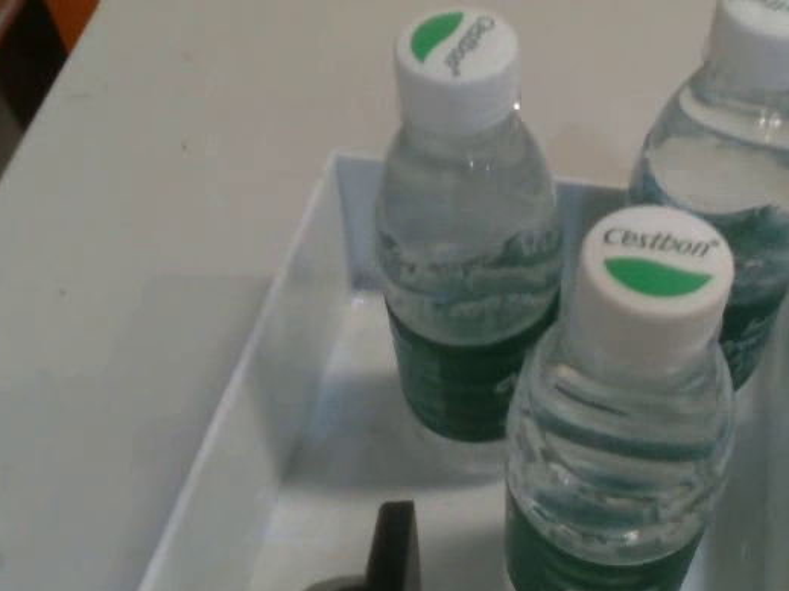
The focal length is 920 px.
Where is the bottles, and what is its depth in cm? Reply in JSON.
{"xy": [616, 458], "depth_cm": 21.6}
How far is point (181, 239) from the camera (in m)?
0.449
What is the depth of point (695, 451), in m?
0.213
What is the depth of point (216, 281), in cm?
43.3
